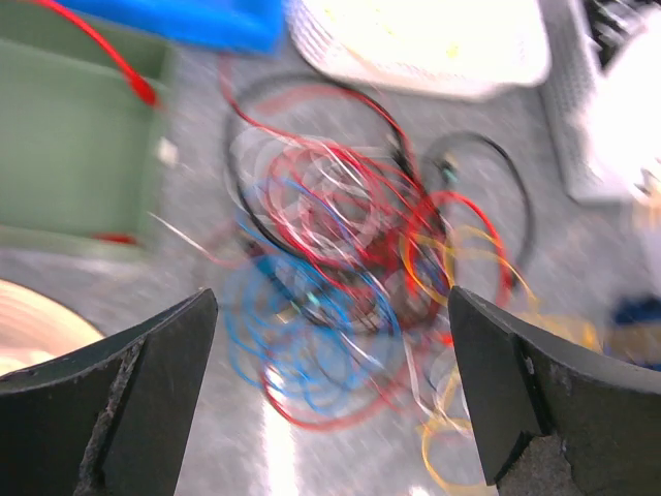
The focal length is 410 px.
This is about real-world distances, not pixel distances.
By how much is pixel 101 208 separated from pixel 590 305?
2.057 feet

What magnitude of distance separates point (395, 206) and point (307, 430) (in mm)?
252

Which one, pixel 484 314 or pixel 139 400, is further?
pixel 484 314

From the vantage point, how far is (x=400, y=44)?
21.08 inches

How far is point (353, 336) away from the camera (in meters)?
0.409

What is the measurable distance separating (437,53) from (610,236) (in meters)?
0.399

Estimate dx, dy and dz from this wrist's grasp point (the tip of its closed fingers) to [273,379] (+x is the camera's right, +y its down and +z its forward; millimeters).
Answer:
(-56, 100, 219)

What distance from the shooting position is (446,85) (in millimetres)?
510

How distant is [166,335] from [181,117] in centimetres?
34.0

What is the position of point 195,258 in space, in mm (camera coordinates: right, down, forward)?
(-127, 9, 367)

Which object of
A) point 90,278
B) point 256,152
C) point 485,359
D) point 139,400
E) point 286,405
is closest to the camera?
point 139,400

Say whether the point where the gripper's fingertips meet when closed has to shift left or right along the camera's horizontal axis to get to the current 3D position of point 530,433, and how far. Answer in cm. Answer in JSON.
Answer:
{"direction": "right", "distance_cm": 4.4}

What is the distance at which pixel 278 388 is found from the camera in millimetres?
369

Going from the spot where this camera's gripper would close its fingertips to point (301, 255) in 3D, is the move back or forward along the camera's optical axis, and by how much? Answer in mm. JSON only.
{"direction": "forward", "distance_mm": 233}

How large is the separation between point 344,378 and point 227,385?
0.368ft

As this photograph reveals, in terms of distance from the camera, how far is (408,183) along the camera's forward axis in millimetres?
478

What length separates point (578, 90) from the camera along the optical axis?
57.0 centimetres

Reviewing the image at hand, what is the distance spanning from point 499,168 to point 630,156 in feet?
0.602

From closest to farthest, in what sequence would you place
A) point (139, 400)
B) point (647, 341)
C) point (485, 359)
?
point (139, 400) → point (485, 359) → point (647, 341)

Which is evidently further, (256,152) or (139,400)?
(256,152)

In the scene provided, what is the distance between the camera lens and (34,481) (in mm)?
64

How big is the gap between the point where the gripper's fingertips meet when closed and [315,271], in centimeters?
24.4

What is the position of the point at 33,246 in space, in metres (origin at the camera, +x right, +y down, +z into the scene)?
(-0.240, -0.002, 0.317)

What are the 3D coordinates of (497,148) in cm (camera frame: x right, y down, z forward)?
(22.8, -14.3, 57.2)

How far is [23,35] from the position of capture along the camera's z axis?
0.341 meters

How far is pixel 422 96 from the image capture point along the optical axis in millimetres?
538

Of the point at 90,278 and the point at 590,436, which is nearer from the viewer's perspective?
the point at 590,436
